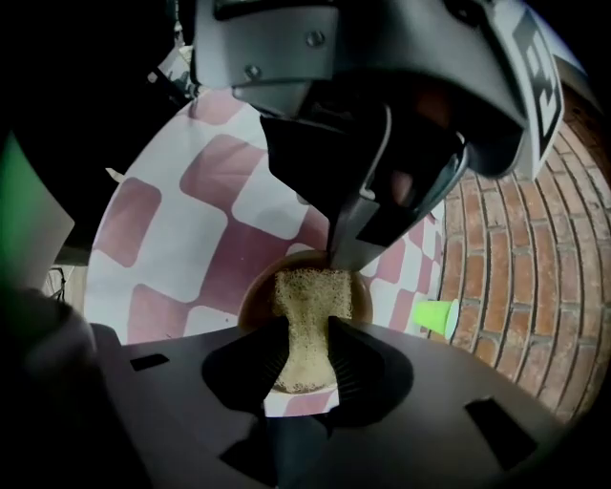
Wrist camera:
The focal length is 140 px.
What is the depth value of point (213, 254)?
Options: 59 millimeters | 128 millimeters
-> 128 millimeters
Can you see whether the tan sponge at pixel (311, 306) or point (264, 190) is farther from the camera?
Options: point (264, 190) | the tan sponge at pixel (311, 306)
-> point (264, 190)
Which of point (359, 330) and point (189, 149) is the camera farther from?
Options: point (359, 330) | point (189, 149)
-> point (189, 149)
